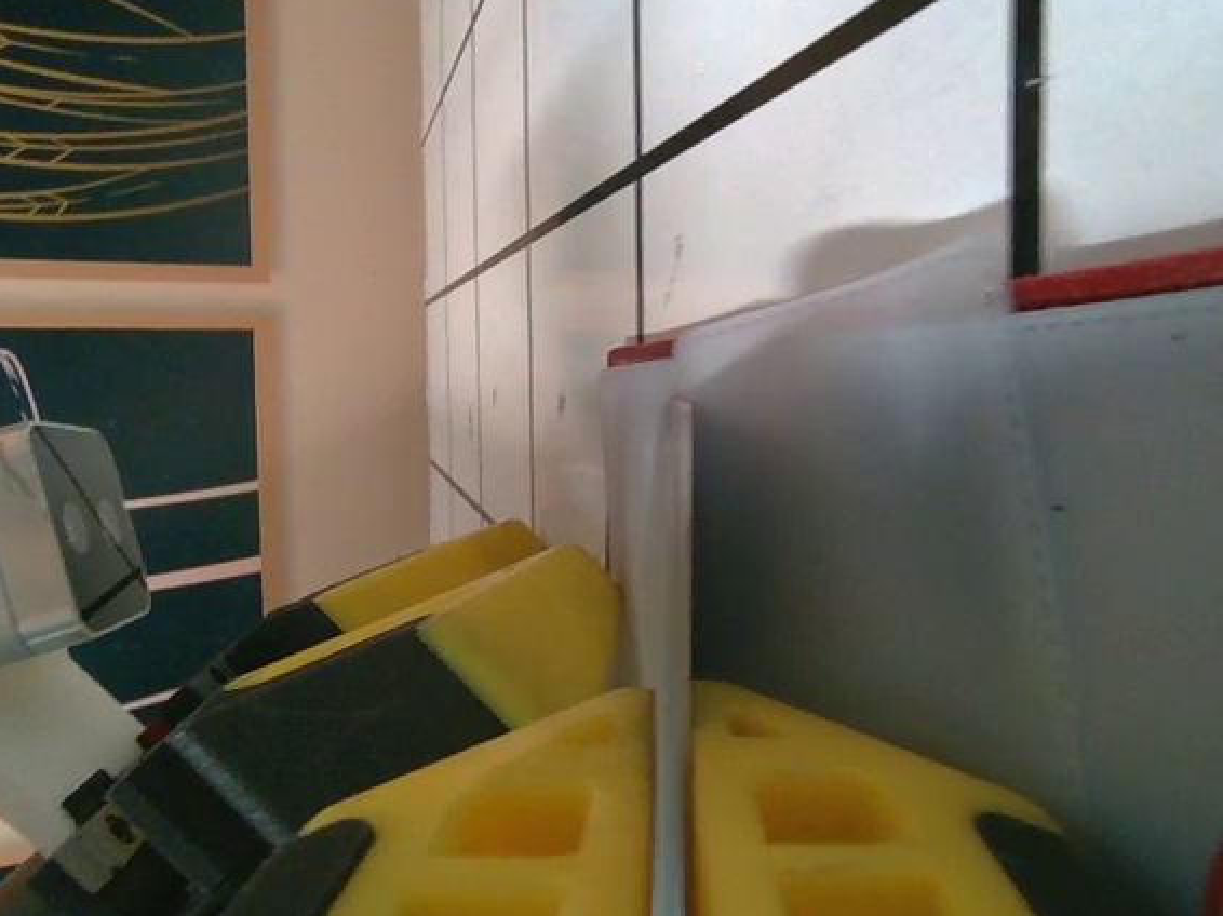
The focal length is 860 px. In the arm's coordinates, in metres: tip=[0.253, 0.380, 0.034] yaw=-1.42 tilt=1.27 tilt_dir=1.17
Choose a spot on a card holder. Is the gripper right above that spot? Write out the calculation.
Card holder: at (1172, 472)
Going straight down, the gripper lands at: (809, 712)
Gap right in the image ≈ 0.046 m
Gap up in the image ≈ 0.027 m
Image right, in the arm's axes = (cos(yaw), sin(yaw)) = (cos(-1.42), sin(-1.42)) = (0.150, -0.989)
Image up, in the arm's axes = (-sin(yaw), cos(yaw)) = (0.989, 0.150)
Move = gap right * image right + gap up * image up = 0.046 * (0.150, -0.989) + 0.027 * (0.989, 0.150) = (0.034, -0.041) m
Goal = tip + move = (0.253, 0.380) + (0.034, -0.041) = (0.287, 0.339) m
Distance to move = sqrt(0.034^2 + (-0.041)^2) = 0.053 m
Lined up (within 0.02 m)? 0.053 >= 0.02, so no
